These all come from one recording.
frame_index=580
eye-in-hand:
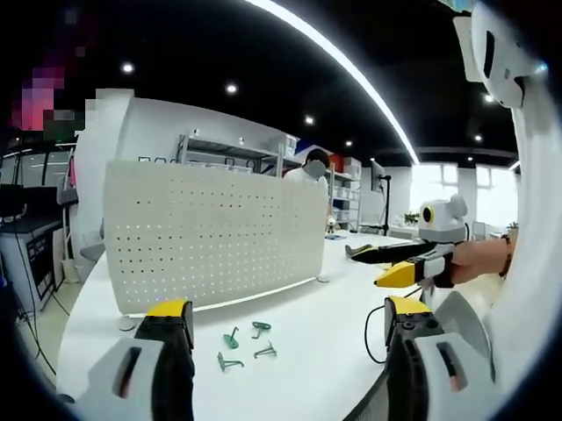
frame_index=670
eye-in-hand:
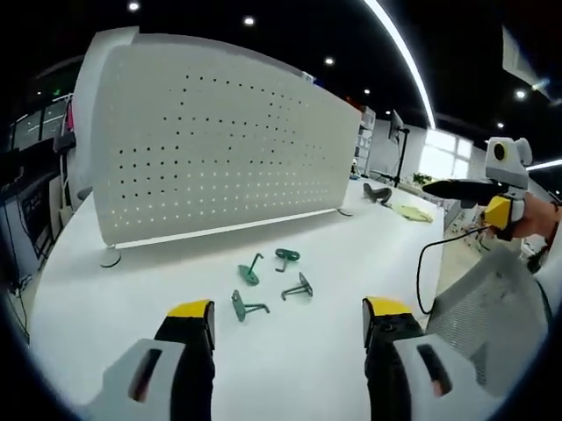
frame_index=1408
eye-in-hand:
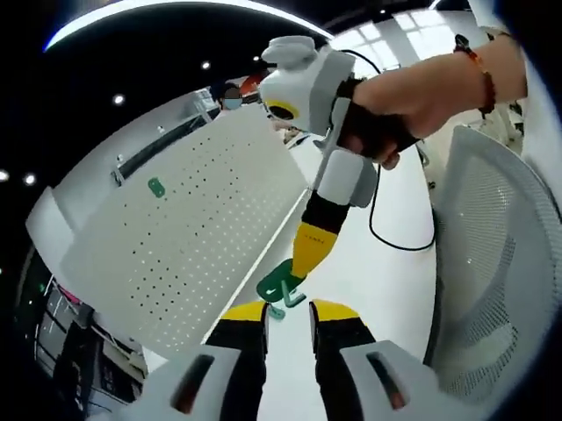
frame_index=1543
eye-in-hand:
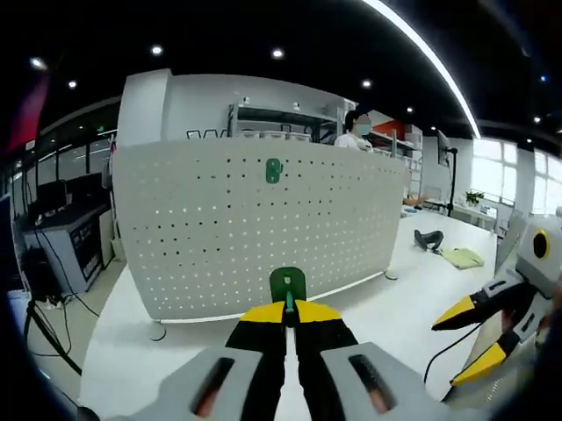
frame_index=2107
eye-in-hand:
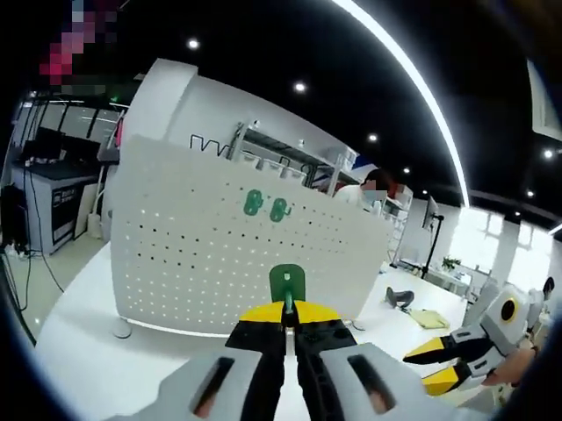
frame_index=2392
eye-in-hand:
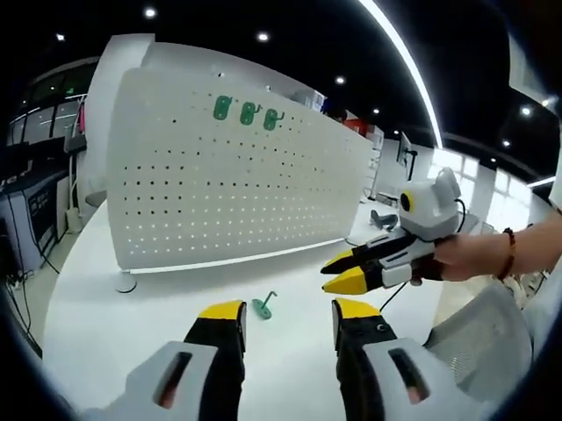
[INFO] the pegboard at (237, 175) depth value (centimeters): 34
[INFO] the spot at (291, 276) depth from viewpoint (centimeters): 40
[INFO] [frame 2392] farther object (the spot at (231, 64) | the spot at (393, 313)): spot at (231, 64)
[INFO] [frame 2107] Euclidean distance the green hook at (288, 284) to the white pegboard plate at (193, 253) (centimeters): 24
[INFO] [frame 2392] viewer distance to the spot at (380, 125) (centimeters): 439
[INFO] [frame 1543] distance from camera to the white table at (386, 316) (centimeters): 36
